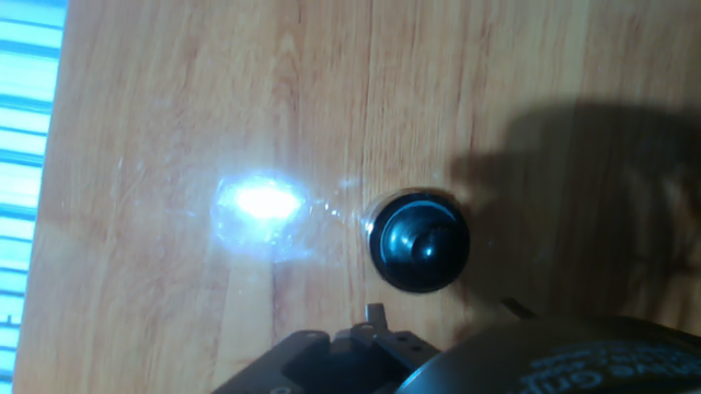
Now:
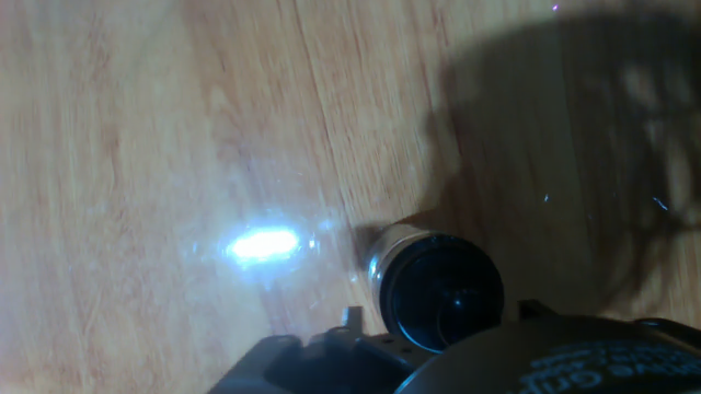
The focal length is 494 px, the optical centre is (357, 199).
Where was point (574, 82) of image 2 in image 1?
[582, 119]
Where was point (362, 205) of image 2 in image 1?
[377, 166]
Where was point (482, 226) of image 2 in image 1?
[470, 213]
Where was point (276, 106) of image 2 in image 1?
[332, 64]
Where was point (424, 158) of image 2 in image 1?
[440, 143]
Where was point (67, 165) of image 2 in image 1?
[149, 60]
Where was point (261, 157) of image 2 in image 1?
[307, 101]
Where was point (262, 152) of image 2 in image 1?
[309, 98]
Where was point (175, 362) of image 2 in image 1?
[187, 246]
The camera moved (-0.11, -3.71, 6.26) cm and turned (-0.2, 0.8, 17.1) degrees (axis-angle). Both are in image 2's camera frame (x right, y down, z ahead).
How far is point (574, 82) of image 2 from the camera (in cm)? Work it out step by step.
Same point in image 1: (582, 119)
Lens distortion: small
Corrected for the turn = (582, 119) rotated by (0.2, -0.8, -17.1) degrees = (541, 56)
Shift in x = 541 - 574 = -33 px
Pixels from centre = 541 - 357 = 184 px
Depth = (focal length * move right - pixels from centre * move ahead) / shift = (494 * (-0.11) - 184 * 6.26) / (-33) = (-54.34 - 1151.84) / (-33) = -1206.18 / (-33) = 36.6 cm
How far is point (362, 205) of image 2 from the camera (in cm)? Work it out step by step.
Same point in image 1: (377, 166)
Lens distortion: small
Corrected for the turn = (377, 166) rotated by (0.2, -0.8, -17.1) degrees = (359, 161)
Shift in y = 161 - 205 = -44 px
Pixels from centre = 161 - 199 = -38 px
Depth = (focal length * move down - pixels from centre * move ahead) / shift = (494 * (-3.71) - (-38) * 6.26) / (-44) = (-1832.74 - (-237.88)) / (-44) = -1594.86 / (-44) = 36.2 cm
